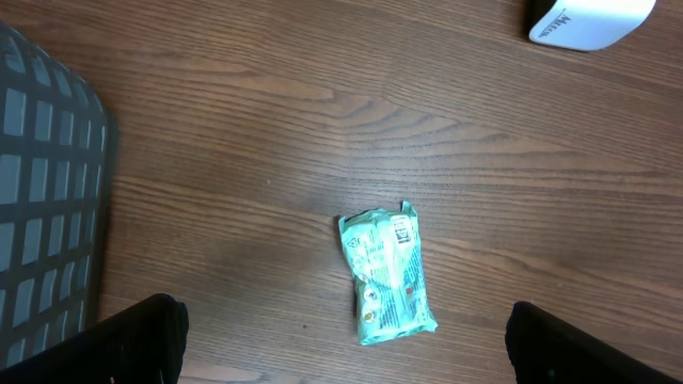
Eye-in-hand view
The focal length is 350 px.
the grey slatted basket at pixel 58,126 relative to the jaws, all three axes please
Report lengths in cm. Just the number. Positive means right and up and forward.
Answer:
[-18.0, 1.4, 14.3]
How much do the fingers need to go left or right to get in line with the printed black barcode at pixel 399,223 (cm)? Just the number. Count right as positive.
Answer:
5.3
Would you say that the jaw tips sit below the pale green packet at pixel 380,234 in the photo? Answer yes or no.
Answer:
yes
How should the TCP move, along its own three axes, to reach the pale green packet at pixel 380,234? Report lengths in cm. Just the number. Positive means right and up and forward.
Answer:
[3.5, -10.3, 20.1]
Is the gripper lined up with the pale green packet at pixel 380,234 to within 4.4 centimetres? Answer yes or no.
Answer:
no
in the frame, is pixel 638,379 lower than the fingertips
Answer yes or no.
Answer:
yes
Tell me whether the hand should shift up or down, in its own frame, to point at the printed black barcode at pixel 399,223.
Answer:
down
